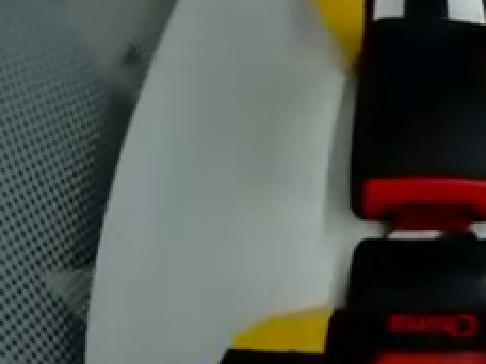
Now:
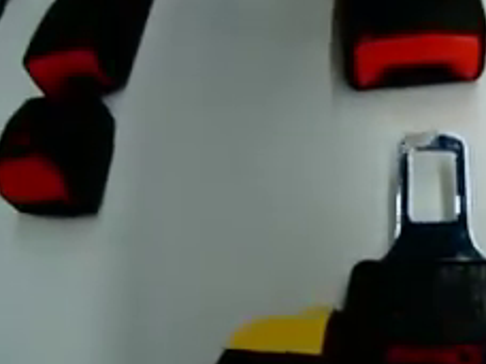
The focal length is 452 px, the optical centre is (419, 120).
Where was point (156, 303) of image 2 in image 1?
out of view
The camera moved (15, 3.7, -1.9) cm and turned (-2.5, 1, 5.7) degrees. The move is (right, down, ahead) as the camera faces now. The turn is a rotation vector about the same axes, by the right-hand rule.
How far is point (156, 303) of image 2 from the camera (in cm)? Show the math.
In image 1: out of view, so can't triangulate
Depth by eye ≈ 12.7 cm
